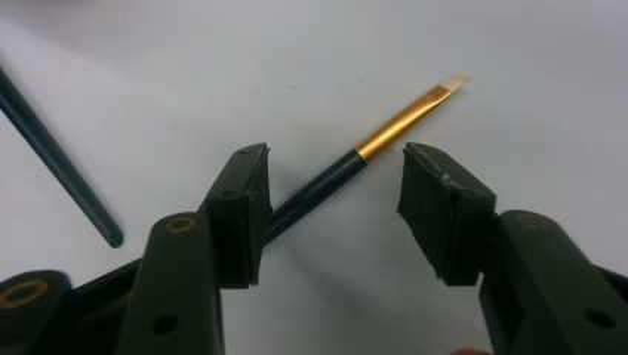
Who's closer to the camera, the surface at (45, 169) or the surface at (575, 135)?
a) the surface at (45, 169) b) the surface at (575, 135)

b) the surface at (575, 135)

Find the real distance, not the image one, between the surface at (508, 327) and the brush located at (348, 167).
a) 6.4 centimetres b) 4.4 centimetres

a) 6.4 centimetres

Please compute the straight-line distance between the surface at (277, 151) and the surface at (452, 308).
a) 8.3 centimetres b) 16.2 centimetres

a) 8.3 centimetres

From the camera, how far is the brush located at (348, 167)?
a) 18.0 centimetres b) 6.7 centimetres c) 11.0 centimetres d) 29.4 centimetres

c) 11.0 centimetres

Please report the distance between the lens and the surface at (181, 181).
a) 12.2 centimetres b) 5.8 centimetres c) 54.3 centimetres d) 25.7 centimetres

a) 12.2 centimetres

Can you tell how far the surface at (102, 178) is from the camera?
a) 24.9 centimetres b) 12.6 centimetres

b) 12.6 centimetres

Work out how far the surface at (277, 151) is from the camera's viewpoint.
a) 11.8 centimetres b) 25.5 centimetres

a) 11.8 centimetres

